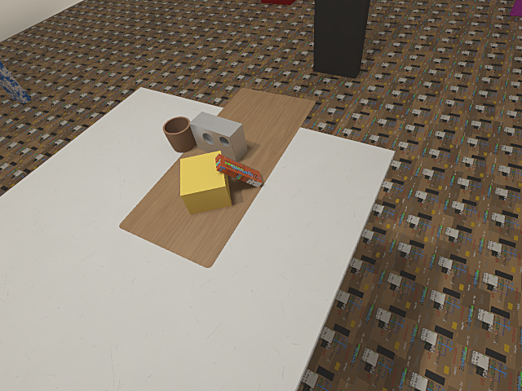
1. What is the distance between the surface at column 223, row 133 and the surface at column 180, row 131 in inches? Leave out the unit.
7.5
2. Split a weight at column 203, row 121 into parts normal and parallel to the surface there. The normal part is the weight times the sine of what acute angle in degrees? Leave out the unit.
90
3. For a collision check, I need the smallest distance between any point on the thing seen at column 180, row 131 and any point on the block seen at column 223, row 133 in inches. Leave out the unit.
0.4
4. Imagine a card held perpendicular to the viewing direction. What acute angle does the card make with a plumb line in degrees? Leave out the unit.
51
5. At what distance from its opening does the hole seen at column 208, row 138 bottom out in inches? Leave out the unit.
0.5
